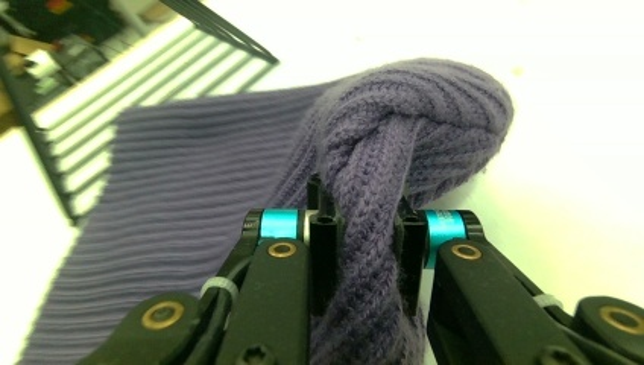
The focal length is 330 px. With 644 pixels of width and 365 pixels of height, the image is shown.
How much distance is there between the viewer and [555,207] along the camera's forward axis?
13.7 cm

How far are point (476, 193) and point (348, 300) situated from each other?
0.326 ft

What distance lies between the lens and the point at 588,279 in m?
0.120

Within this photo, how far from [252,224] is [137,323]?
0.037m

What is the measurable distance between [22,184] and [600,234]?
1.308 feet

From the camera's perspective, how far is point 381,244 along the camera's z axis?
0.081 metres

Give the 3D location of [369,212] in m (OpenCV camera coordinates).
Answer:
(0.012, 0.008, 0.083)

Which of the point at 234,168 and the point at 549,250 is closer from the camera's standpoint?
the point at 549,250

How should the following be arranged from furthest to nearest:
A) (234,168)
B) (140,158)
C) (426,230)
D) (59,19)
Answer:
(59,19) → (140,158) → (234,168) → (426,230)

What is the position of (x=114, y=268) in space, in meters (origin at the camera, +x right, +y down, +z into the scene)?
(-0.105, 0.043, 0.165)

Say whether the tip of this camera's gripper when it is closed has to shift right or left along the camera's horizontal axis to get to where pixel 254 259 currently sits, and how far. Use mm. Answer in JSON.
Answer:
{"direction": "left", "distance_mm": 24}

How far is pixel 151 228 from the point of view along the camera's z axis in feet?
0.575

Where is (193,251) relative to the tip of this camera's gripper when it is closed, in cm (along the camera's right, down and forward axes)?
(-7.2, 2.6, 4.5)

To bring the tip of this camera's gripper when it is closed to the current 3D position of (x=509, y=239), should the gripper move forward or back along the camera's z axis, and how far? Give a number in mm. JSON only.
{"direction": "forward", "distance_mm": 23}

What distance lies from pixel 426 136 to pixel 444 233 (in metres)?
0.029

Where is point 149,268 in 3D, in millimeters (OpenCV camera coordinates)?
(-84, 42, 160)

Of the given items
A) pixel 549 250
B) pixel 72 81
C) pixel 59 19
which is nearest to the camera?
pixel 549 250

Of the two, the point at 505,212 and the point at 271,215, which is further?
the point at 505,212

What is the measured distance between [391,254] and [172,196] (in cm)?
14.7

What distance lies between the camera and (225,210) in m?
0.169

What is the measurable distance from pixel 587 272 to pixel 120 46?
2.739 meters

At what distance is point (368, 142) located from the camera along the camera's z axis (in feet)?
0.296

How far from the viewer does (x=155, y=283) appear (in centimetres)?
15.4

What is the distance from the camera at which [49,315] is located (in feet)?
0.524

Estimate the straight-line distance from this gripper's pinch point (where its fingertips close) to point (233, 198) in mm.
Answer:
81

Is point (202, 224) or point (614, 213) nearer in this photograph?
point (614, 213)

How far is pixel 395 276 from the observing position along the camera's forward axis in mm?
81
